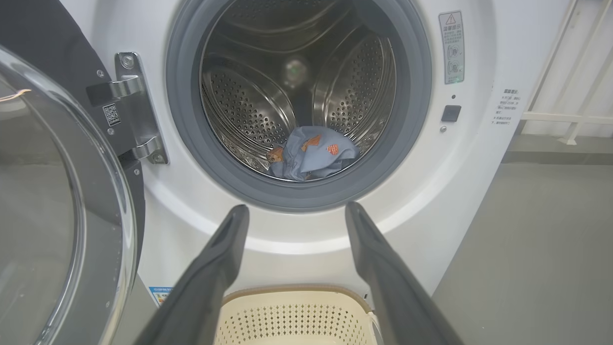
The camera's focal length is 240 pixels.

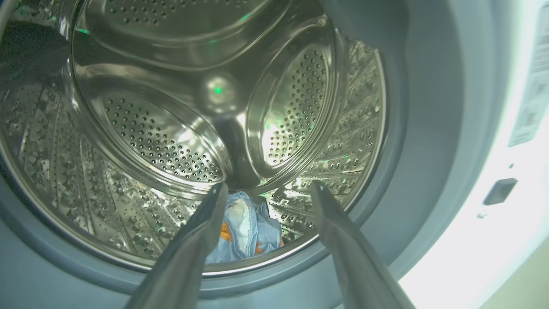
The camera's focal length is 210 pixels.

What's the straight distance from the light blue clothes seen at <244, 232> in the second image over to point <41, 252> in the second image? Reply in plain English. Between the light blue clothes seen at <244, 232> in the second image and point <41, 252> in the second image, the distance is 21.4 cm.
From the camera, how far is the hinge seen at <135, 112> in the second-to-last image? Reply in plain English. From the lens, the hinge seen at <135, 112> in the second-to-last image is about 27.8 cm away.
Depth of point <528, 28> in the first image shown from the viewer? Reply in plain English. Point <528, 28> in the first image shown sits 25.7 cm from the camera.
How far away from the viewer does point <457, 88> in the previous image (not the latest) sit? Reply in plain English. The camera is separated from point <457, 88> in the previous image (not the latest) by 30.6 cm.
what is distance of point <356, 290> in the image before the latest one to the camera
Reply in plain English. Judging by eye, point <356, 290> in the image before the latest one is 48.1 cm from the camera.
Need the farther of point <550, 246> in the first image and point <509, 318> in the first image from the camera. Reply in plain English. Comparing how far point <550, 246> in the first image and point <509, 318> in the first image are from the camera, the farther is point <550, 246> in the first image.
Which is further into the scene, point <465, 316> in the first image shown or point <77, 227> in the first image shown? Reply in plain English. Comparing how far point <465, 316> in the first image shown and point <77, 227> in the first image shown are from the camera, the farther is point <465, 316> in the first image shown.
